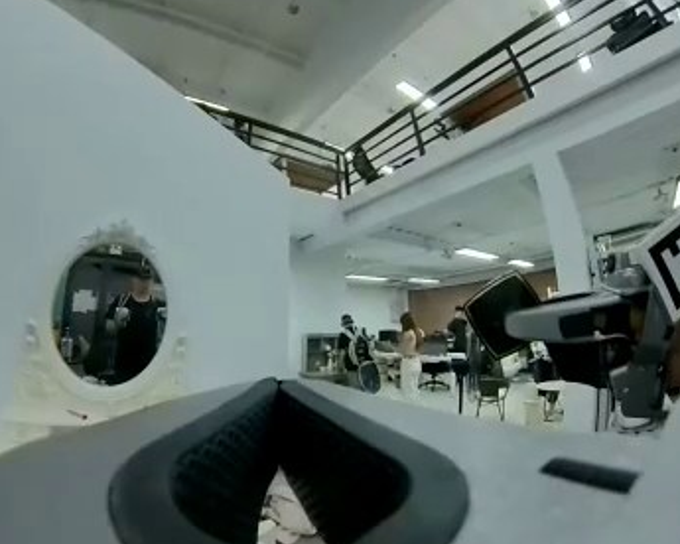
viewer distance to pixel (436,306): 685 centimetres
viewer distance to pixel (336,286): 477 centimetres
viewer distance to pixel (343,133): 626 centimetres
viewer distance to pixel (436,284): 688 centimetres
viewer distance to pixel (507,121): 228 centimetres
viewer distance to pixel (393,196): 356 centimetres
